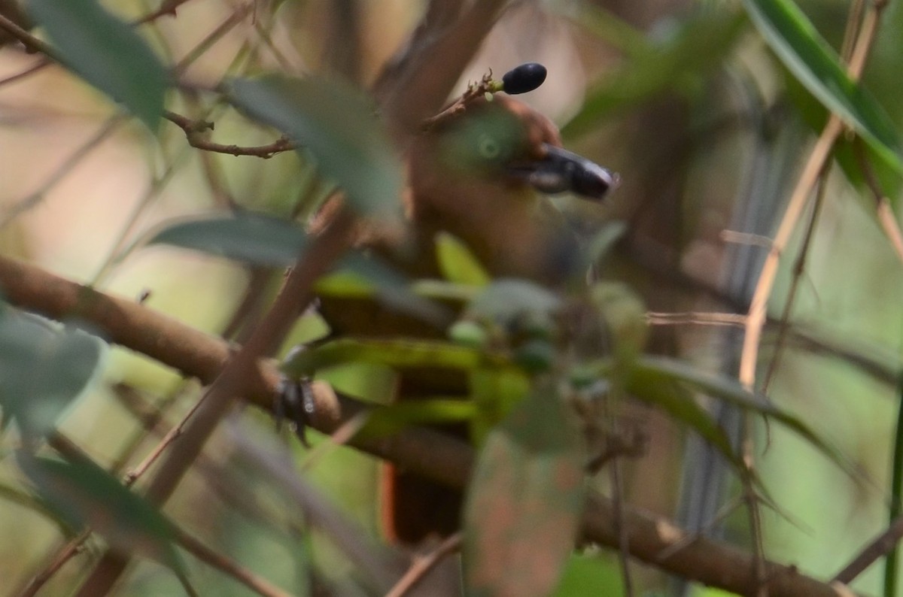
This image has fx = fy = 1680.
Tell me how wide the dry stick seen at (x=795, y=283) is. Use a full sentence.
A grasp on the dry stick seen at (x=795, y=283) requires a jaw opening of about 0.4cm.

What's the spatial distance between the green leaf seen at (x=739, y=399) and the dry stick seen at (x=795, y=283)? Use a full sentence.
The real-world distance between the green leaf seen at (x=739, y=399) and the dry stick seen at (x=795, y=283) is approximately 11.1cm.

